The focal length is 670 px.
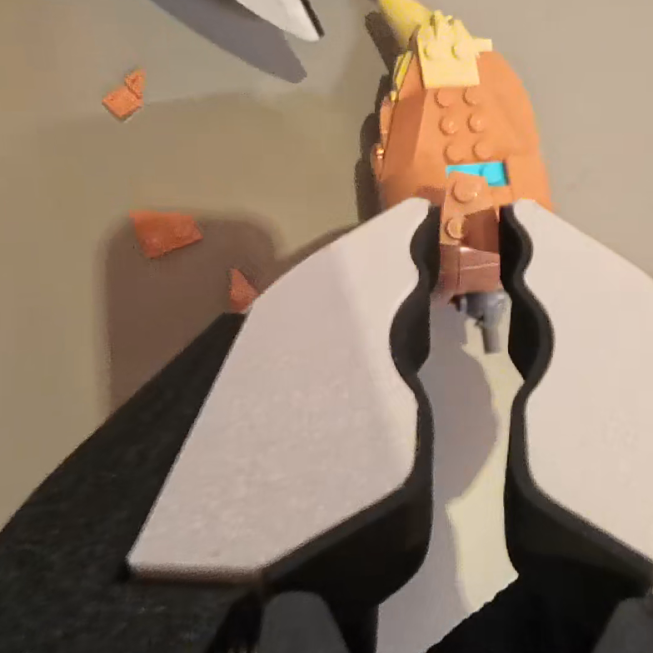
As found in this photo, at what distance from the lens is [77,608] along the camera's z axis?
7.0 centimetres

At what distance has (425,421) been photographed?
81mm

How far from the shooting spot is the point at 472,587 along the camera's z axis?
0.21 metres

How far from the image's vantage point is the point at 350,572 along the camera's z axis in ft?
0.24

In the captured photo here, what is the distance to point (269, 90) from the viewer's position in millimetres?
218

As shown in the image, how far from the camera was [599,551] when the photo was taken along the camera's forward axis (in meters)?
0.07
